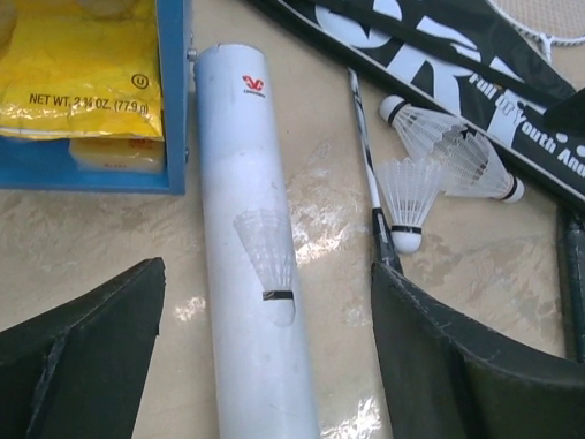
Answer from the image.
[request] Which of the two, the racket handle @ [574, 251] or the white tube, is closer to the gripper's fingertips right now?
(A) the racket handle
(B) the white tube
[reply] B
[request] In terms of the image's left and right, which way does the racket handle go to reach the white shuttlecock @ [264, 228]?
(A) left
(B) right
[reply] A
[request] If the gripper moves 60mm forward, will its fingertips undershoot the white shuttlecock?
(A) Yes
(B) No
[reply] A
